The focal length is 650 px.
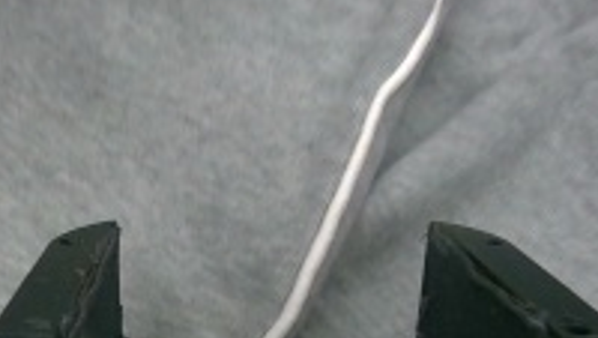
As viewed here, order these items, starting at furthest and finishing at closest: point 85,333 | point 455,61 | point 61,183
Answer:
point 455,61
point 61,183
point 85,333

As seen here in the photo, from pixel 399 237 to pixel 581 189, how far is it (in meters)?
0.043

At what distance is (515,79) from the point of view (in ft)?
0.534

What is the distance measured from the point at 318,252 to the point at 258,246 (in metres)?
0.013

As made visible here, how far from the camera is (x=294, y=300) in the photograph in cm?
13.1

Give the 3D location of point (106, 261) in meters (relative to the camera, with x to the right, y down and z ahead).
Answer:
(-0.026, 0.012, 0.084)

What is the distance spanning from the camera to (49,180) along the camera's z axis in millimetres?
142

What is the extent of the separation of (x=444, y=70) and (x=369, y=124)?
26 millimetres

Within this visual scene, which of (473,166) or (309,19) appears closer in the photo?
(473,166)

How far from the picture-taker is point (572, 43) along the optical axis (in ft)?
0.544

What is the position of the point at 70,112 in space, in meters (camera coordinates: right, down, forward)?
(-0.056, -0.014, 0.154)

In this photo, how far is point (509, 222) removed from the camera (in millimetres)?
146

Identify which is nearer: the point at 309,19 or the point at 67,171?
the point at 67,171

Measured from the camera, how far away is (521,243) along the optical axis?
0.472 ft

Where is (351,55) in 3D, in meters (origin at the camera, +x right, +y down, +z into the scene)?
(0.012, -0.028, 0.169)

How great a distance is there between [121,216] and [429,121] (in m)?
0.074

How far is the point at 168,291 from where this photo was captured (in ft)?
0.425

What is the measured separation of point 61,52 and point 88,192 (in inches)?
1.77

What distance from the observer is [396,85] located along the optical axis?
162 mm

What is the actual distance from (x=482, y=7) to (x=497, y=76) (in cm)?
2.6

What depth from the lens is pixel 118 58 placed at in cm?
16.4

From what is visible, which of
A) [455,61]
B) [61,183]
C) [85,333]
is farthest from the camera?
[455,61]

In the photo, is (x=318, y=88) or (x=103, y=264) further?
(x=318, y=88)
